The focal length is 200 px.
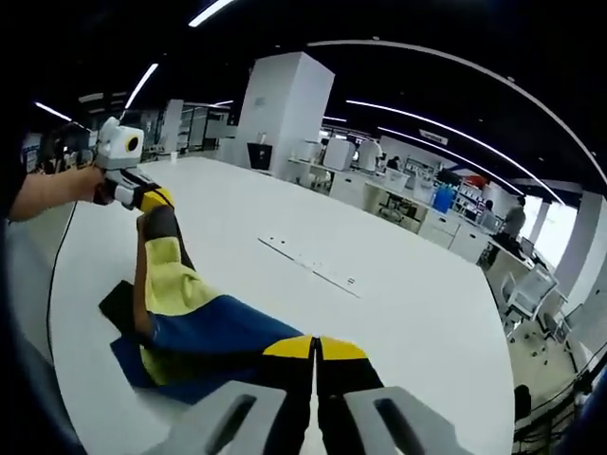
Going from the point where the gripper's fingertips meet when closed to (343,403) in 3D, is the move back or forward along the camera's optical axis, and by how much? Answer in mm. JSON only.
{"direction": "back", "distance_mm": 76}

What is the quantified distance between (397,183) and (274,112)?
75.89 inches

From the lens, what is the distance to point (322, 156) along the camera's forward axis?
240.1cm

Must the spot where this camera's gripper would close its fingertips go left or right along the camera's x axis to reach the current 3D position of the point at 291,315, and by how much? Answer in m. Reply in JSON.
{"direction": "left", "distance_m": 0.047}

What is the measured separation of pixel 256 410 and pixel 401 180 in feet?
7.544

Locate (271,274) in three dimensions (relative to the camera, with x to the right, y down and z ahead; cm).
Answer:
(-8.3, 6.2, 39.0)

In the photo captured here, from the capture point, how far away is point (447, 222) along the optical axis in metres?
1.760

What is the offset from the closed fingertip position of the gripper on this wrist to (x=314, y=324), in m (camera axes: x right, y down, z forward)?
(-0.010, 0.075, 0.175)

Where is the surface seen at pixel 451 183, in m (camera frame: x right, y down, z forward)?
(3.822, -1.664, 4.373)

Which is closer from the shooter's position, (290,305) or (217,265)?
(290,305)

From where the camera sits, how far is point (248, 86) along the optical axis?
2.391 m

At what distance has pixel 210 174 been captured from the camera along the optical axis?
1.001 meters

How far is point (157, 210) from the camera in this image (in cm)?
20.0

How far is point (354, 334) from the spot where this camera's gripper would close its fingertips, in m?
0.203

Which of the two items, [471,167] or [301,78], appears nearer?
[301,78]

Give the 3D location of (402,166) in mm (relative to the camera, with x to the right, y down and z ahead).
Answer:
(2647, -2296, 5200)

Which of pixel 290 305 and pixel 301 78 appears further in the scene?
pixel 301 78

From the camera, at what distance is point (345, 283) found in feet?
1.365

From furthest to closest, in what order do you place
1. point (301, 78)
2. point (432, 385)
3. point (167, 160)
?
point (301, 78)
point (167, 160)
point (432, 385)

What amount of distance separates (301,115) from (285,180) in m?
1.065

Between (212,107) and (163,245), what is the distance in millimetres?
6829

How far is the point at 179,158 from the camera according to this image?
4.581ft

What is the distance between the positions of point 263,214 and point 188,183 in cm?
50.2

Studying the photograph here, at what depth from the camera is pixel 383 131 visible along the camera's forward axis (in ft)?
17.453

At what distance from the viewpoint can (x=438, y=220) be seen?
1.811 meters

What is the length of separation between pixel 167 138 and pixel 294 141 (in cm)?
419.8

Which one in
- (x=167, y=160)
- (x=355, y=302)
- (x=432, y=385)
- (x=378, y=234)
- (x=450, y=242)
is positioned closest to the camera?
(x=432, y=385)
